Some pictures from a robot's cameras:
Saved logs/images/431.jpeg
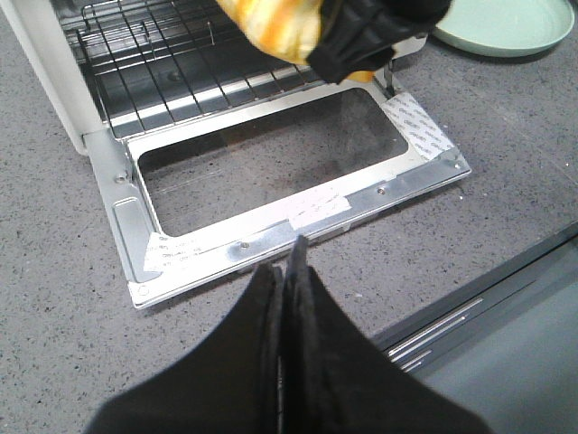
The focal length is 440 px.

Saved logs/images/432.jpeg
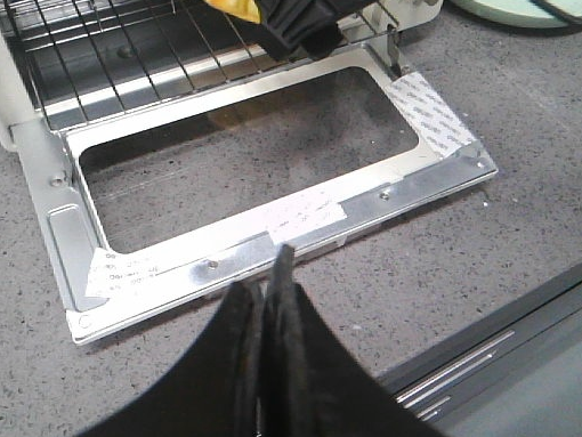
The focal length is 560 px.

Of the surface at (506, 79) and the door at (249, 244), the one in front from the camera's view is the door at (249, 244).
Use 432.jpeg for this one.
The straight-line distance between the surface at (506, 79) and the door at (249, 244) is 28.7 centimetres.
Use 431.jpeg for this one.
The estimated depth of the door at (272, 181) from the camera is 40.3 centimetres.
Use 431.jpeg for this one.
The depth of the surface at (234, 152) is 42.1 centimetres.
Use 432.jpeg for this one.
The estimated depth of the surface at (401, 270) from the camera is 37.1 centimetres.
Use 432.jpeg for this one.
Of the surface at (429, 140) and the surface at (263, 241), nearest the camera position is the surface at (263, 241).
